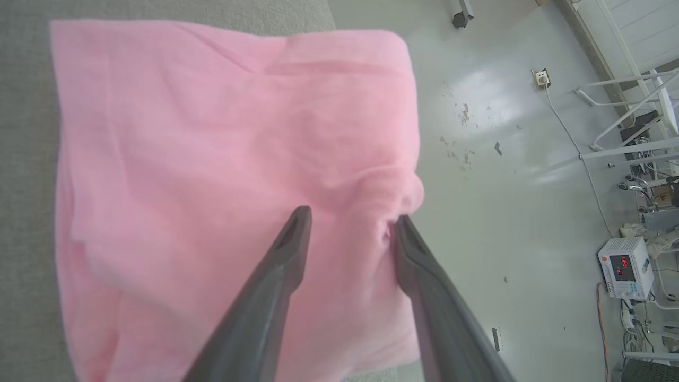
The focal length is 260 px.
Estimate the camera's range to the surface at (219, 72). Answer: About 13 centimetres
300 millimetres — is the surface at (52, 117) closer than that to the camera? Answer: Yes
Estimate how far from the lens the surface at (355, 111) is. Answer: About 12 centimetres
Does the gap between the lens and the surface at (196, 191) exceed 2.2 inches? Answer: Yes
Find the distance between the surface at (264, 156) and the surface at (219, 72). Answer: About 5 centimetres
